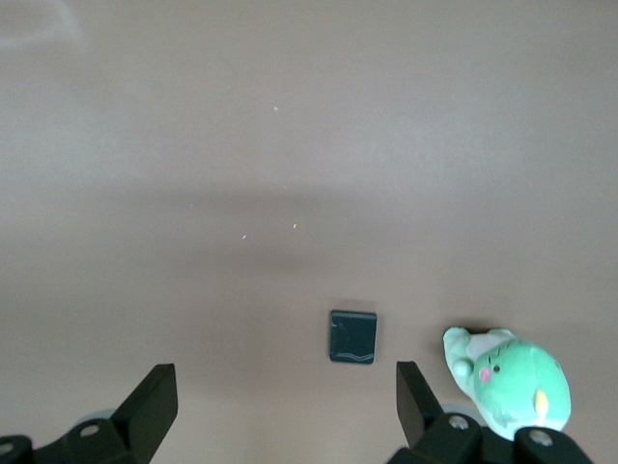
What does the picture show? A small dark glossy square object and a mint-green plush toy sit on a plain greyish-brown surface, with black gripper parts at the bottom edge.
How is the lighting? The lighting is soft and a little dim, with faint shadows and pale reflections on the surface.
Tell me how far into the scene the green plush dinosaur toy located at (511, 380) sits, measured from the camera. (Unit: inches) 16.6
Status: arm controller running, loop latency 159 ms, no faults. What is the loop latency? The loop latency is 159 ms.
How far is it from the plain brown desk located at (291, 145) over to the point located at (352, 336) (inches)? 12.4
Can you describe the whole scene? The view is of a mostly empty, smooth greyish-brown surface with a few tiny pale specks on it. A dark, shiny square object lies below the middle, and a mint-green plush toy with a pink cheek is at the lower right. Black gripper parts reach in from the bottom edge, one of them partly in front of the toy.
